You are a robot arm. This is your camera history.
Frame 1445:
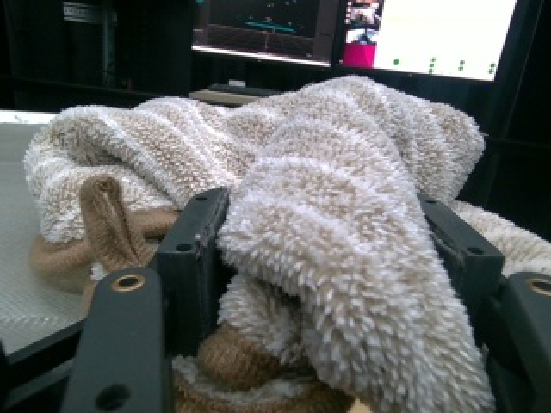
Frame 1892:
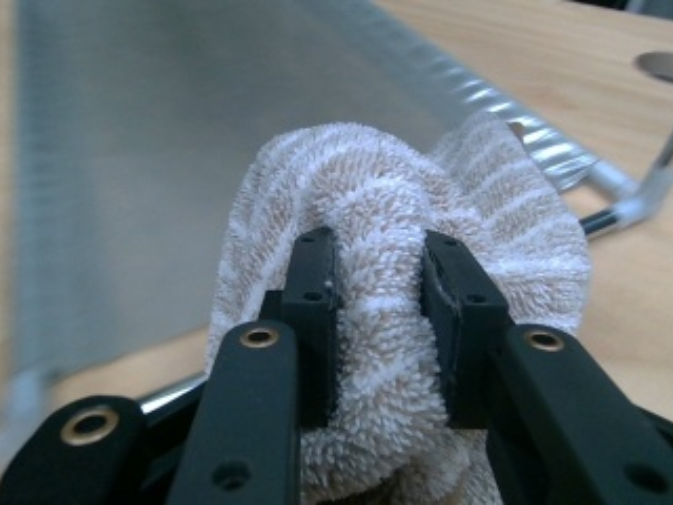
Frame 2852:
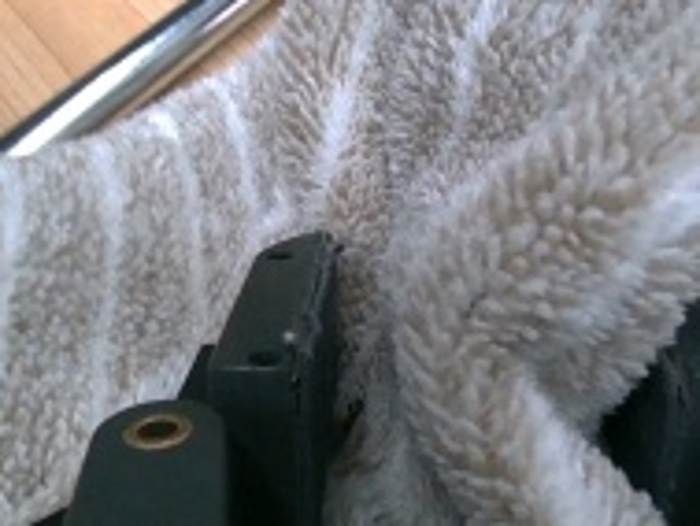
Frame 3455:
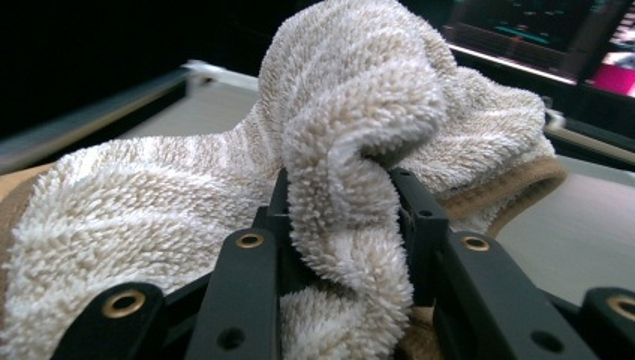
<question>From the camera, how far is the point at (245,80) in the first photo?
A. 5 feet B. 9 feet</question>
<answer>A.</answer>
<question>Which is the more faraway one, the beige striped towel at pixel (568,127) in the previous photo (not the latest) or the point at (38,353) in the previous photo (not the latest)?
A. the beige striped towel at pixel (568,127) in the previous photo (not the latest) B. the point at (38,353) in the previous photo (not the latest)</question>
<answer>B.</answer>
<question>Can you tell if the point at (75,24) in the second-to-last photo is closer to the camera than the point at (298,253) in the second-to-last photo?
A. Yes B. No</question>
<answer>B.</answer>
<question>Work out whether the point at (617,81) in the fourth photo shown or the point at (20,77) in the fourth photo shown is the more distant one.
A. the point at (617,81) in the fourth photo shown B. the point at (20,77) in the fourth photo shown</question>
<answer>A.</answer>
